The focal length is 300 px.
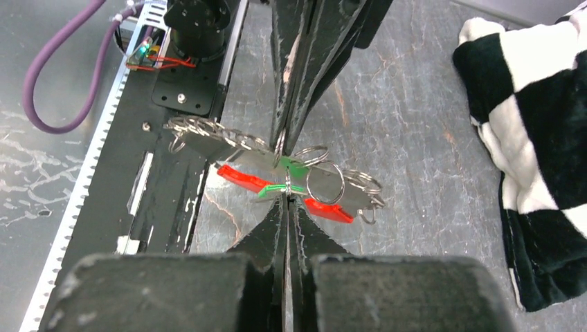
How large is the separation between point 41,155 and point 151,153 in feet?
0.36

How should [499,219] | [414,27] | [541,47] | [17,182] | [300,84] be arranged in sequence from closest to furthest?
[300,84], [17,182], [541,47], [499,219], [414,27]

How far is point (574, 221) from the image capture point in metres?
0.36

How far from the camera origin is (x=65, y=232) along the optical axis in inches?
11.99

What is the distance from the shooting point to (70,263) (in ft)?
0.97

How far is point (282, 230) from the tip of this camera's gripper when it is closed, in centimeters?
5.2

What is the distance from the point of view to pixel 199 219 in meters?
0.34

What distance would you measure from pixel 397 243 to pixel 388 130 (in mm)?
157

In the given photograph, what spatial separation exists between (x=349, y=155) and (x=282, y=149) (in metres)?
0.26

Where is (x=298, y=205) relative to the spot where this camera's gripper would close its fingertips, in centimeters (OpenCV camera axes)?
(0.4, 0.0, -2.1)

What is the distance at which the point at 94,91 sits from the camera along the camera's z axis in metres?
0.34

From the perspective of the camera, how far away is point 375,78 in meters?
0.45

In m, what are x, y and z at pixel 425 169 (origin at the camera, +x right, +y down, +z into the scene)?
(0.191, 0.004, 0.427)

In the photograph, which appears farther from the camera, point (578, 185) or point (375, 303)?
point (578, 185)

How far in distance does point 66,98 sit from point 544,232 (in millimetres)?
612

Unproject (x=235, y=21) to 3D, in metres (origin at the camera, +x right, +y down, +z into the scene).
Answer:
(-0.079, -0.206, 0.419)

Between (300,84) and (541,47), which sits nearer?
(300,84)

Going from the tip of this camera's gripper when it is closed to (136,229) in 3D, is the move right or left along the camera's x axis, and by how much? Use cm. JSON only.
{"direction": "left", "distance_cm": 16.6}

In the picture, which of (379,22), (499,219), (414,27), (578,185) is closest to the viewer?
(379,22)

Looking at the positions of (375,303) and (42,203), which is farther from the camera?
(42,203)

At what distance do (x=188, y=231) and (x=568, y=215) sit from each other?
45.1cm

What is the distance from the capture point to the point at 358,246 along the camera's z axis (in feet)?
1.23

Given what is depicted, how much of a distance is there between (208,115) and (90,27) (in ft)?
0.60

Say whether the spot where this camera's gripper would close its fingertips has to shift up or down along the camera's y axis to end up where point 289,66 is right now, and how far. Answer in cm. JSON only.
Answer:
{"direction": "up", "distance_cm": 6.3}

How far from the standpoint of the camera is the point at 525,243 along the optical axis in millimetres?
414

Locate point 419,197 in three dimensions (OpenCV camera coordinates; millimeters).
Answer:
(177, 42, 413)

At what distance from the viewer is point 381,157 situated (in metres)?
0.42
